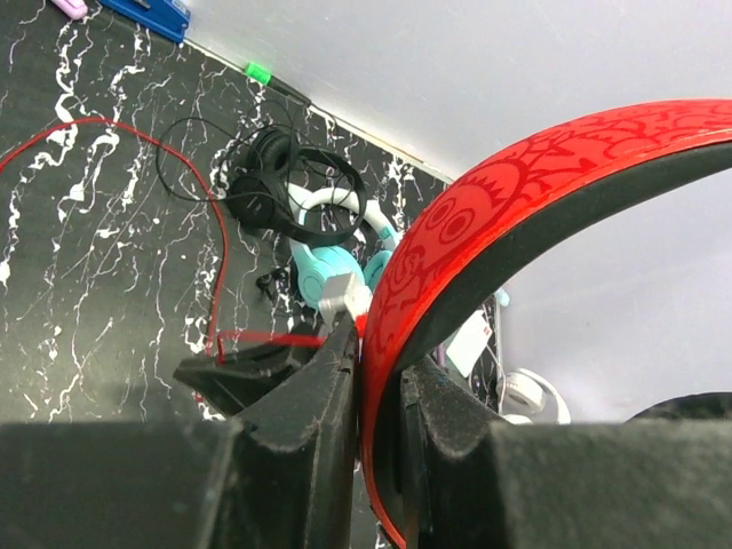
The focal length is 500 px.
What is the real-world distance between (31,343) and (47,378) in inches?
1.35

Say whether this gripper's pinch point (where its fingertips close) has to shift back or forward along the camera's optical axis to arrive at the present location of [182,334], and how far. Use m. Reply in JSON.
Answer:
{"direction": "forward", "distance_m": 0.394}

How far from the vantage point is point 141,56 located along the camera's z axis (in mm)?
601

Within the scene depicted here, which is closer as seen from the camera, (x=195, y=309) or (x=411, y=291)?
(x=411, y=291)

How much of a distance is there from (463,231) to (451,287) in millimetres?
12

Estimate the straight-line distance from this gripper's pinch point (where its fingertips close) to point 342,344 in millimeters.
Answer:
27

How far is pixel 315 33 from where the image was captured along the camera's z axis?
654 millimetres

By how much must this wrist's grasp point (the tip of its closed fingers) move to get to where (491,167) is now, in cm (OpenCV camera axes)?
(2.5, -4.3, -3.9)

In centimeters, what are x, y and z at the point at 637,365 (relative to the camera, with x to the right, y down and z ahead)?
(40.4, 13.5, 71.6)

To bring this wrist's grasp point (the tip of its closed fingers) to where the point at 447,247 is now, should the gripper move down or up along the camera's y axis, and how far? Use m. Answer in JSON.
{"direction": "up", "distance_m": 0.025}

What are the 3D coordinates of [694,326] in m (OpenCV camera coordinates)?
(0.459, 0.073, 0.667)

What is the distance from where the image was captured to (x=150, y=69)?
0.61 meters

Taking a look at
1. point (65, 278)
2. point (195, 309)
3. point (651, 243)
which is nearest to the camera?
point (65, 278)

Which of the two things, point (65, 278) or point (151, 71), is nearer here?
point (65, 278)

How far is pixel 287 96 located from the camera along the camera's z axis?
2.404 feet

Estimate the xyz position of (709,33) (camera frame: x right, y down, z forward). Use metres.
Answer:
(0.441, -0.309, 0.613)

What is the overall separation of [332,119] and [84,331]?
0.47m

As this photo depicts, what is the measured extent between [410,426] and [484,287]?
0.04 meters

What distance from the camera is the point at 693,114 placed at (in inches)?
3.87

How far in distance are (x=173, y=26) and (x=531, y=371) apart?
0.76 meters

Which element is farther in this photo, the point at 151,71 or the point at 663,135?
the point at 151,71

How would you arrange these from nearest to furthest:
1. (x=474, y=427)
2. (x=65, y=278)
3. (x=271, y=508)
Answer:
(x=271, y=508)
(x=474, y=427)
(x=65, y=278)

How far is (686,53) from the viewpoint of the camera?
642mm

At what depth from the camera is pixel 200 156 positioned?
2.024ft

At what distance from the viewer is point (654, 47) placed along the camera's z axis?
0.64m

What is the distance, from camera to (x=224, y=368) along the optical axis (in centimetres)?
40.2

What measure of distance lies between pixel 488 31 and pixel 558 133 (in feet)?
2.00
